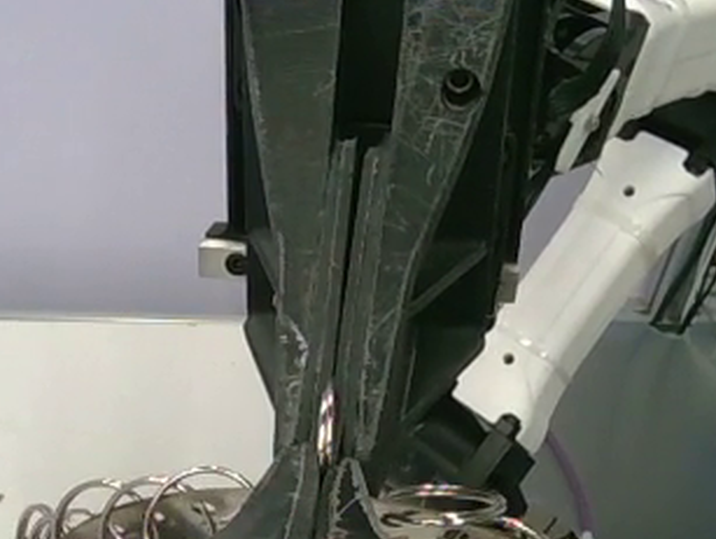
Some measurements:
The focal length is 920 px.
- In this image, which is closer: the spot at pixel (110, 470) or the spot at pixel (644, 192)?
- The spot at pixel (644, 192).
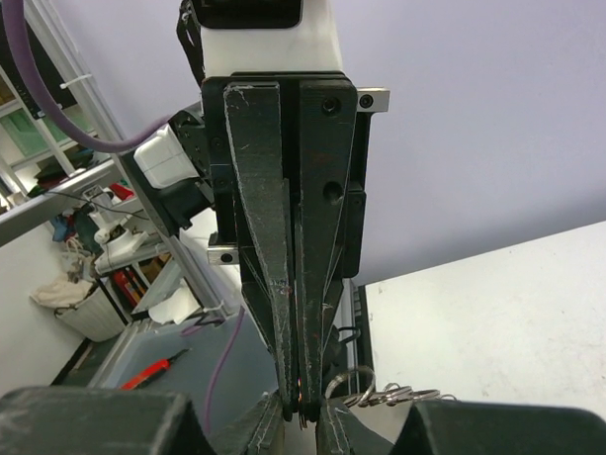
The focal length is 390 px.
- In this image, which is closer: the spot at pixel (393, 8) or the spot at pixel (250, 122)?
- The spot at pixel (250, 122).
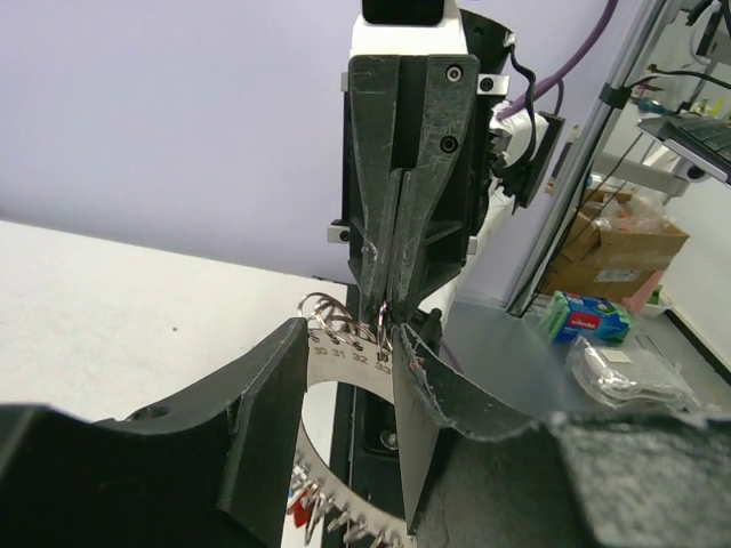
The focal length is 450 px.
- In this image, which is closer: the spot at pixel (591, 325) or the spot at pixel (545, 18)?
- The spot at pixel (545, 18).
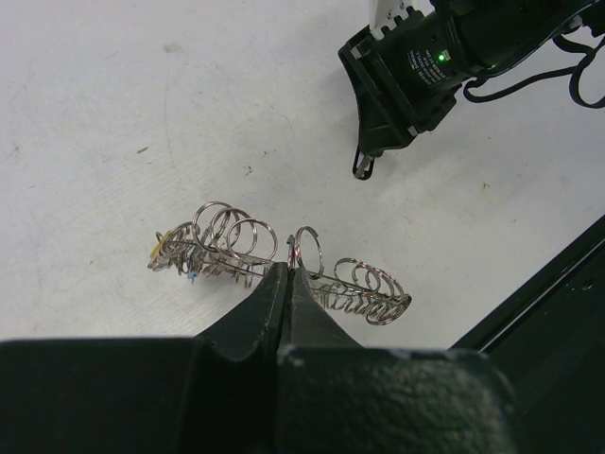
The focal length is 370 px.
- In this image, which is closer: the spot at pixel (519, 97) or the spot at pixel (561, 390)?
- The spot at pixel (561, 390).
